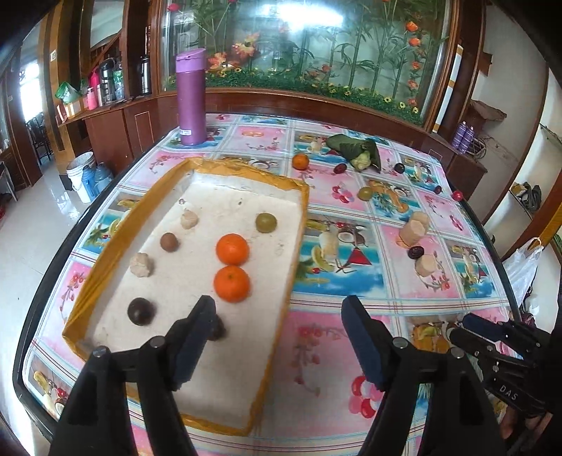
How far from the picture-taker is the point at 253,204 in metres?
0.299

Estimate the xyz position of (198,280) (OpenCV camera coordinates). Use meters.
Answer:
(-0.083, 0.041, 0.215)

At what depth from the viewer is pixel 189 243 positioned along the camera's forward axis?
0.244 metres

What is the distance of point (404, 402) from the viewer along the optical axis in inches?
1.62

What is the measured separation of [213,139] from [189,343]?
18.95 inches

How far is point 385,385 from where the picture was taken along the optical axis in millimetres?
57

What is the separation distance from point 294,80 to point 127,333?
1357 mm

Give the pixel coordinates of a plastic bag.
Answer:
(523,267)

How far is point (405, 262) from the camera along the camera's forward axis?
265 mm

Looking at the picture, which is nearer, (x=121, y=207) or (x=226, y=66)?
(x=121, y=207)

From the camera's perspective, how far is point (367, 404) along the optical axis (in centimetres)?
14.5

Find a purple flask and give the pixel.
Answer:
[191, 98]

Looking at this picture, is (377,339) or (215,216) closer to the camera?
(377,339)

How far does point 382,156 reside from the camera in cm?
47.3

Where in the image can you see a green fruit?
(265, 223)

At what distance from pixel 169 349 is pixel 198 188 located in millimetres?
279

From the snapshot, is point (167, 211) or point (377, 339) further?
point (167, 211)

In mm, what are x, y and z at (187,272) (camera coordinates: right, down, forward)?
(-98, 34, 219)

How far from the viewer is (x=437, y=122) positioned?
1088 mm

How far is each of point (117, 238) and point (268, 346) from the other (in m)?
0.191
